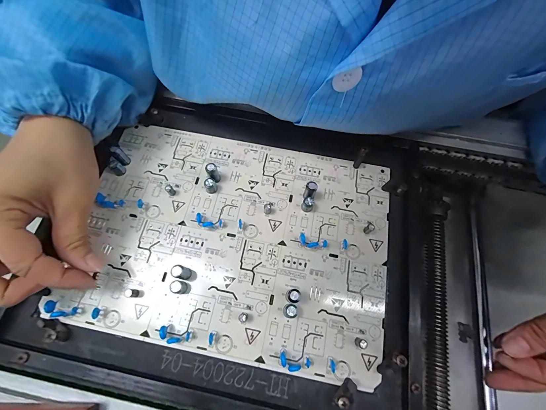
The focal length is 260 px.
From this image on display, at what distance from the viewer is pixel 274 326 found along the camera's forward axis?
0.677 feet

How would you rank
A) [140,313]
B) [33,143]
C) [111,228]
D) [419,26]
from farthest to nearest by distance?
[111,228], [140,313], [33,143], [419,26]

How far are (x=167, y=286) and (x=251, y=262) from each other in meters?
0.07

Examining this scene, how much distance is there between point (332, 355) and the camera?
200mm

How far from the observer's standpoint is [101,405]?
7.18 inches

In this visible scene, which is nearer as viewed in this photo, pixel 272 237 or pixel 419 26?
pixel 419 26

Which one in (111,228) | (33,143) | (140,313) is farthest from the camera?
(111,228)

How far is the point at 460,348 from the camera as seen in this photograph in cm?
30.7

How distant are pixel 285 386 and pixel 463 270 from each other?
0.26 m

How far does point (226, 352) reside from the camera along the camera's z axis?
20.0 centimetres

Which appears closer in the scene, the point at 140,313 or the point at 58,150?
the point at 58,150

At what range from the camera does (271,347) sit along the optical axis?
0.20 metres

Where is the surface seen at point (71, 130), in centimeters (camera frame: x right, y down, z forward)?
(-14.6, -5.4, 19.0)

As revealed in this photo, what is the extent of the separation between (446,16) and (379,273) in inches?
6.97

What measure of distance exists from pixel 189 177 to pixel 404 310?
0.22 meters

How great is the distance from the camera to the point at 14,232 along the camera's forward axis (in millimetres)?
159

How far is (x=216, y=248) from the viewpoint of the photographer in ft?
0.75

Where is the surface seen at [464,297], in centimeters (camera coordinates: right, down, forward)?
(22.7, 10.9, 31.1)

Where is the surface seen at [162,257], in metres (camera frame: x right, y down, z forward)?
(-0.094, 0.045, 0.224)

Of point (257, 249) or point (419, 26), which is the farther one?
point (257, 249)

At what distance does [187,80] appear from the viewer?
0.731 ft

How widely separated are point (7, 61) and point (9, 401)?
0.732 feet

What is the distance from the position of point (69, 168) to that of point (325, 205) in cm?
20.2
